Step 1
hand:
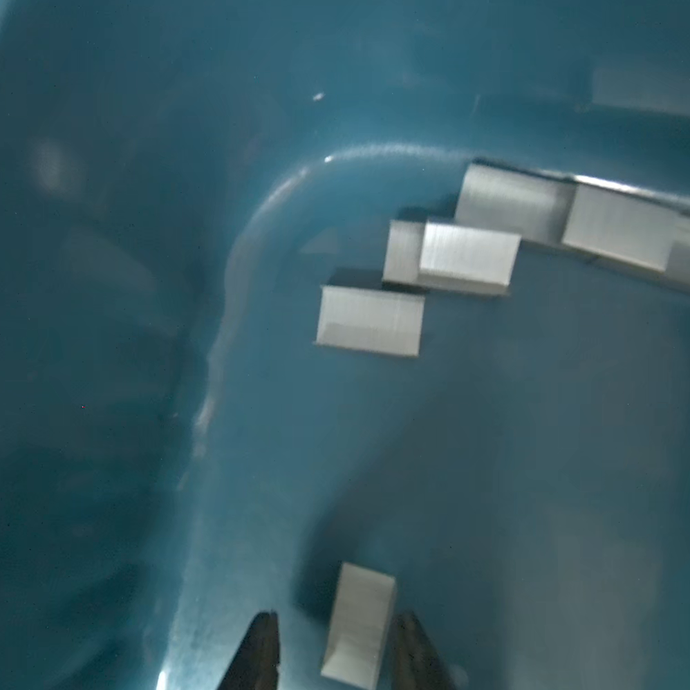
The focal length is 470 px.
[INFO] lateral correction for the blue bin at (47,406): left
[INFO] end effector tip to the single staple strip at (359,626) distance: 1.4 centimeters
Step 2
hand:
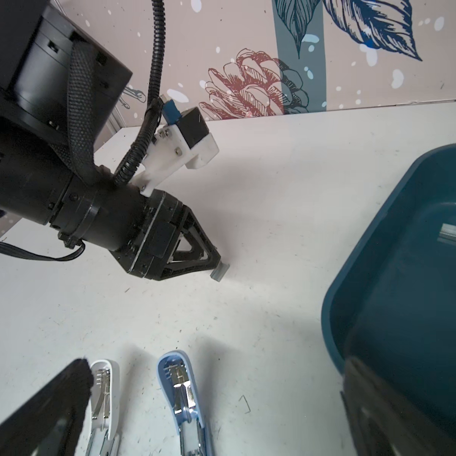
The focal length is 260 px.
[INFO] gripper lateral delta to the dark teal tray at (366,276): right by 13.2 centimeters
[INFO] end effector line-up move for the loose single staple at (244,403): right by 2.5 centimeters / down by 13.7 centimeters
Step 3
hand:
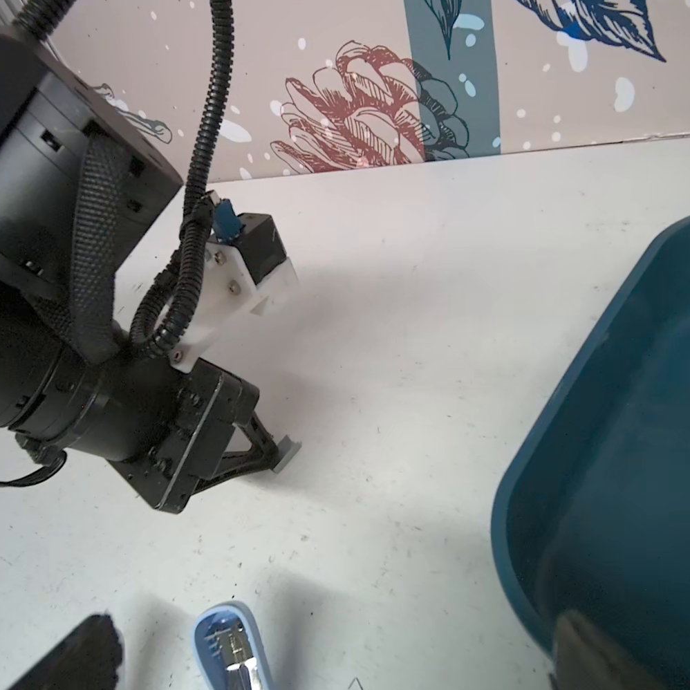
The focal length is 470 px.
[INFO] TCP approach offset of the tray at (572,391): 11.6 centimeters
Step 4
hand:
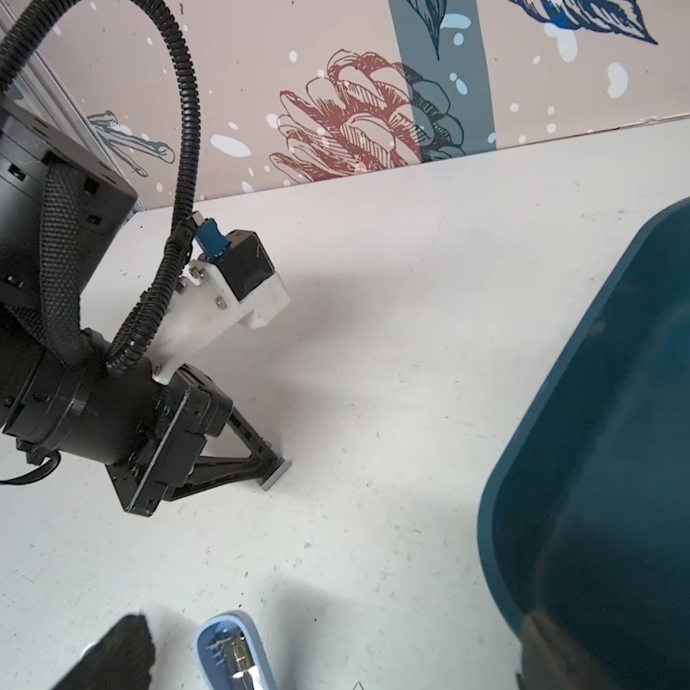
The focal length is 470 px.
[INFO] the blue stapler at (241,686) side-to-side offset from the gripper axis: left by 4.1 centimeters
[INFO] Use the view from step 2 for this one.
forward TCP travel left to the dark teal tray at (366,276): 11.6 centimeters
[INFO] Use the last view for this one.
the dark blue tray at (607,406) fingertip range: 21.5 centimeters
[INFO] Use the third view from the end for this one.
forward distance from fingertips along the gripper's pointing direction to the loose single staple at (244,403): 6.8 centimeters
